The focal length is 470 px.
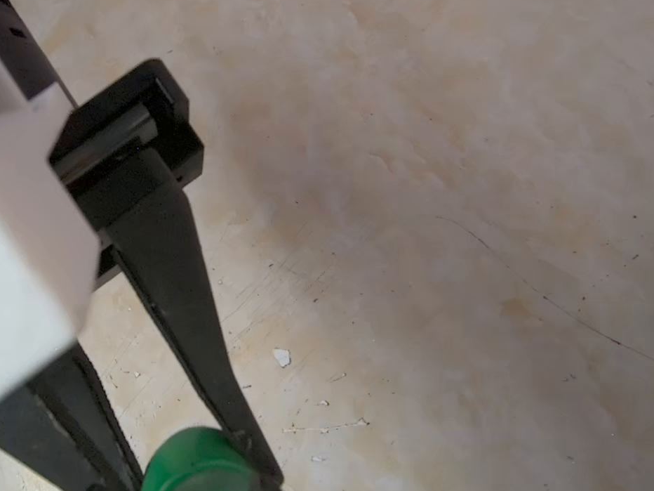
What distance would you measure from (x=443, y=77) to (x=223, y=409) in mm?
405

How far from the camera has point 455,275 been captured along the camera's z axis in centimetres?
39.8

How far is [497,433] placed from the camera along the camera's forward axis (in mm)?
365

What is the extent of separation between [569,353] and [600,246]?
0.083 meters

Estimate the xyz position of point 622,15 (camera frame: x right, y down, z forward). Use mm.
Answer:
(241, -186, 506)

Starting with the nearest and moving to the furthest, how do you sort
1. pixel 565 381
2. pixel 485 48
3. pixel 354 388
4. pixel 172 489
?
pixel 172 489 → pixel 354 388 → pixel 565 381 → pixel 485 48

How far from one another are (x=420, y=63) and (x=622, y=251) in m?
0.202

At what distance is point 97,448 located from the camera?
10.5 cm

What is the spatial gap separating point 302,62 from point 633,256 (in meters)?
0.286

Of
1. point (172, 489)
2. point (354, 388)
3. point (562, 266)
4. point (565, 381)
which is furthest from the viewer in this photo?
point (562, 266)

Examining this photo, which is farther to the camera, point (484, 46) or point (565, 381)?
point (484, 46)

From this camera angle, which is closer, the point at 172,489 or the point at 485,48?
the point at 172,489

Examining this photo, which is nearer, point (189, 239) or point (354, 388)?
point (189, 239)

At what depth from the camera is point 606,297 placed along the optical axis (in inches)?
16.20

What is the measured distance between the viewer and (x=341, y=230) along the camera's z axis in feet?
1.296

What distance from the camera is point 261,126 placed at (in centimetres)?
41.6

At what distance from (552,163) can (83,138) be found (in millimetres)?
413

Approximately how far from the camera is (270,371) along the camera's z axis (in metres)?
0.349

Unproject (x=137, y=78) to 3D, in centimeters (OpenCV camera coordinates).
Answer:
(-4.3, -3.6, 10.1)

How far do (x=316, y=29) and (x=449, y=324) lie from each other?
27.1 cm

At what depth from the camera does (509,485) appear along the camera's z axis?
1.163 feet

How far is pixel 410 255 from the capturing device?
1.305ft

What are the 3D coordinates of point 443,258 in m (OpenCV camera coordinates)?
(0.081, 0.009, 0.401)
